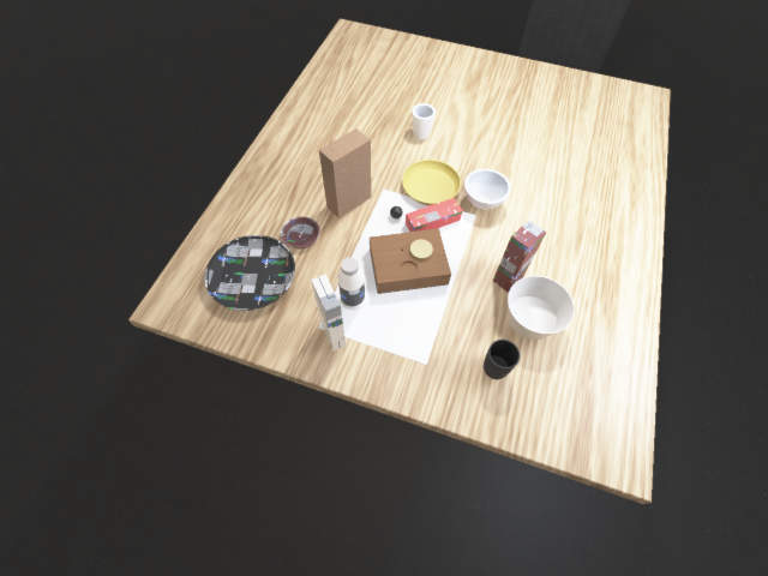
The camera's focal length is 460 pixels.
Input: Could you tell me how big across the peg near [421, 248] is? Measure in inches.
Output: 2
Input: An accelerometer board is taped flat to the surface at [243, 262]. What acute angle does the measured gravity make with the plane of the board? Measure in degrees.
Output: 90
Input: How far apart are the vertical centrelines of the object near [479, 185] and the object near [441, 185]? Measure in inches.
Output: 5
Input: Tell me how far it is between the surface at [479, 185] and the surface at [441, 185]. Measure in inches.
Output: 3
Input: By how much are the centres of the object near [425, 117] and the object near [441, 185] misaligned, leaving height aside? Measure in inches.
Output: 7
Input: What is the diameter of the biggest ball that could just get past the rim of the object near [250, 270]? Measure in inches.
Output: 7
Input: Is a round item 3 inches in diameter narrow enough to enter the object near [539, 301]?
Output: yes
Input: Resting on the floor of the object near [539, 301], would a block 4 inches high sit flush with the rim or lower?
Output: no
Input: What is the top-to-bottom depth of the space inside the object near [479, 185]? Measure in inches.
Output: 2
